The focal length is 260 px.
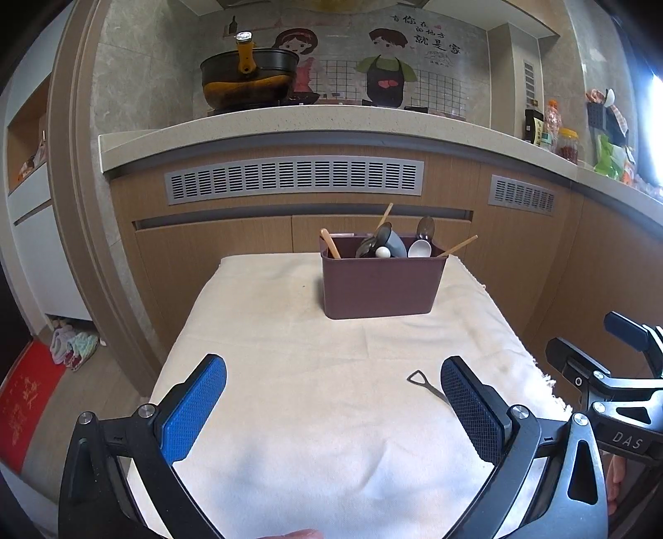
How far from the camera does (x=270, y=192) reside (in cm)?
51.5

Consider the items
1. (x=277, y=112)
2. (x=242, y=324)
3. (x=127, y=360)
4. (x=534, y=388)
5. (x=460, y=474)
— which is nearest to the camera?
(x=460, y=474)

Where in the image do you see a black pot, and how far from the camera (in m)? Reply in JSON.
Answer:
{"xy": [249, 79], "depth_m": 0.493}

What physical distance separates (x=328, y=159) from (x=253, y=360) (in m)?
0.406

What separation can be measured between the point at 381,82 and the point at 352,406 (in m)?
1.133

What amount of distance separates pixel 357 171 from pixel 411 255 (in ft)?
0.752

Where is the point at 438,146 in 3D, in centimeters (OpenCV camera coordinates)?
(23.3, -29.6, 47.2)

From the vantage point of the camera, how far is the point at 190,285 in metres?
0.622

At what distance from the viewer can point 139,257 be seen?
567mm

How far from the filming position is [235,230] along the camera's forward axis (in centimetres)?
55.4

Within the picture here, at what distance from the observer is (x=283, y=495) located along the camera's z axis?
167mm

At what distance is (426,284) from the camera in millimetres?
369

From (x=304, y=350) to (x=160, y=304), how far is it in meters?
0.581

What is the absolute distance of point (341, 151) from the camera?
478 mm

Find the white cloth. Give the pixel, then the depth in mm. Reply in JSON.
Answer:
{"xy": [315, 365], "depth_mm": 312}

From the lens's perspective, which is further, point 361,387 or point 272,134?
point 272,134

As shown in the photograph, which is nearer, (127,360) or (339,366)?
(339,366)

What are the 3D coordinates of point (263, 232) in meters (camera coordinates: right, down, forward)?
(-0.157, -0.109, 0.563)

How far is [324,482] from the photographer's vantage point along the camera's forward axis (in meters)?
0.182

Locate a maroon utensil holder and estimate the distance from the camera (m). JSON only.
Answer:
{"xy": [381, 286], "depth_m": 0.363}
